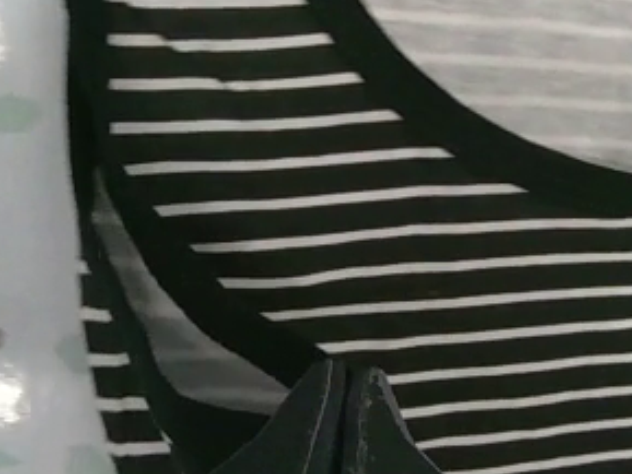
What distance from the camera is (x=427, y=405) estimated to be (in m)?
0.22

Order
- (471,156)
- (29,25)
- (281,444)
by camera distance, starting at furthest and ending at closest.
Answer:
(471,156), (29,25), (281,444)

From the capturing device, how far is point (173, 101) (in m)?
0.20

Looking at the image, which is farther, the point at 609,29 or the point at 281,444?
the point at 609,29

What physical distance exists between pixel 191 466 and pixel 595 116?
13.3 centimetres

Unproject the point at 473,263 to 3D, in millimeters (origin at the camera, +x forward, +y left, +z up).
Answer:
(213, -40, -7)

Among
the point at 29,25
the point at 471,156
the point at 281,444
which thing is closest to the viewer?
the point at 281,444

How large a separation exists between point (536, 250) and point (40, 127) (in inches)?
4.81

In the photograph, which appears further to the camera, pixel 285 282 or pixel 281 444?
pixel 285 282

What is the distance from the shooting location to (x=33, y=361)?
7.88 inches

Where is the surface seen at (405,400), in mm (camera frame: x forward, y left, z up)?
(216, -23, -42)

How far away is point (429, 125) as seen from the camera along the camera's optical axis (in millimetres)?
206

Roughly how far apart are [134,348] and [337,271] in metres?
0.05

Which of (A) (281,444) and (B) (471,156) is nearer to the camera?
(A) (281,444)

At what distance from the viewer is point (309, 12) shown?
19.7 centimetres

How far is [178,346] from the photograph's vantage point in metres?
0.20

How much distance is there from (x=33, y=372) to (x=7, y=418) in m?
0.01

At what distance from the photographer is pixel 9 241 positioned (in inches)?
7.68

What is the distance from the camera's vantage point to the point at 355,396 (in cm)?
12.4

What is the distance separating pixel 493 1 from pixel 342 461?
0.14m

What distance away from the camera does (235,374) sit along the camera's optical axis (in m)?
0.21

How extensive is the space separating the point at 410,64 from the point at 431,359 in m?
0.07

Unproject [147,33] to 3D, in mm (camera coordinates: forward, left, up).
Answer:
(192, 37, 45)
